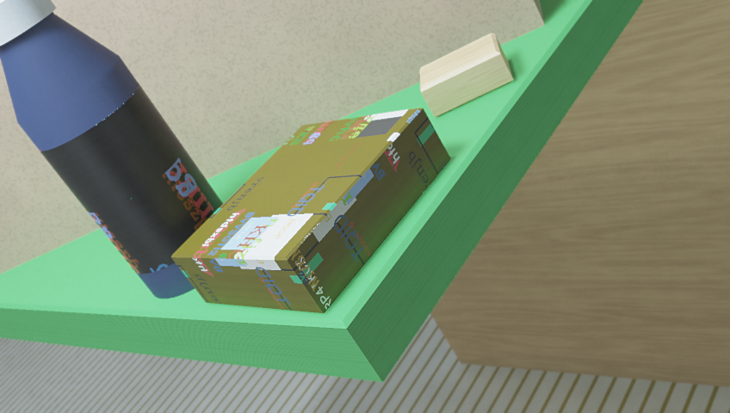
From where the picture was taken, the box at [313, 212] is about 31.7 centimeters away.
The image puts the bottle at [104, 140] at a depth of 35.0 centimeters.
Between the surface at [399, 254] and the block at [465, 75], the one closer to the camera is the surface at [399, 254].
As for the surface at [454, 18] and the surface at [439, 151], the farther away is the surface at [454, 18].
Measured point to point, the bottle at [104, 140] and the block at [465, 75] are 15.4 centimeters apart.
The camera sees the surface at [324, 28] at a depth of 43.7 centimeters.
